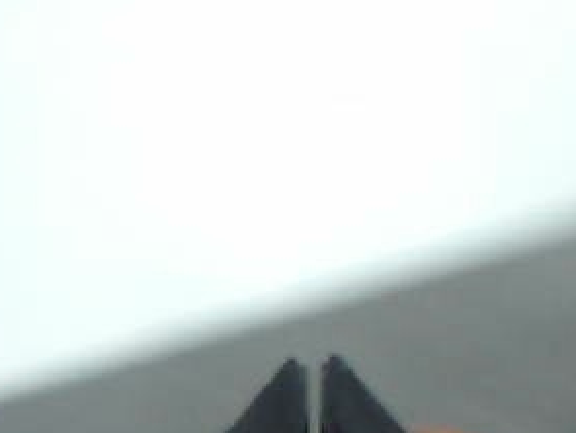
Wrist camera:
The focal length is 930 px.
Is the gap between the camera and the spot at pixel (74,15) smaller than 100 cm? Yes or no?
Yes.
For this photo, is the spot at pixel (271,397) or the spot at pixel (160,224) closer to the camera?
spot at pixel (271,397)
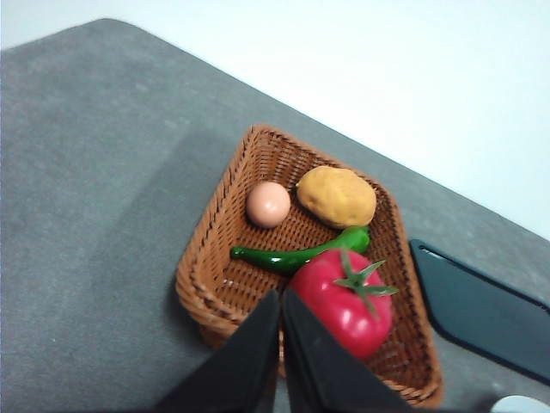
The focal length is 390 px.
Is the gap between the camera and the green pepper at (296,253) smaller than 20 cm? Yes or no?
No.
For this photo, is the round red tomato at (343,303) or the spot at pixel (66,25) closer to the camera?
round red tomato at (343,303)
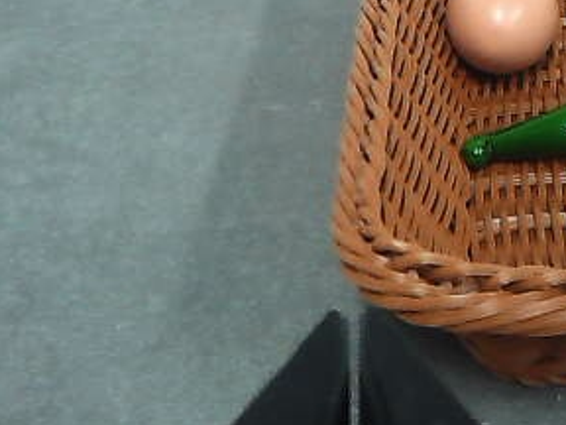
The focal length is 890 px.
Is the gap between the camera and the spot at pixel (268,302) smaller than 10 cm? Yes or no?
No.
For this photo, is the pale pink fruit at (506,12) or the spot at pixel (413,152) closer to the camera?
spot at pixel (413,152)
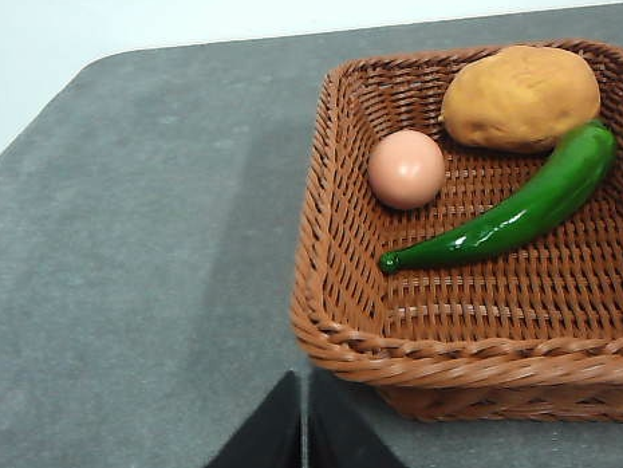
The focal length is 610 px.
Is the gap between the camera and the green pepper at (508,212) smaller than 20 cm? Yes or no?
No.
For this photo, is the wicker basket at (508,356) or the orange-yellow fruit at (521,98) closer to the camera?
wicker basket
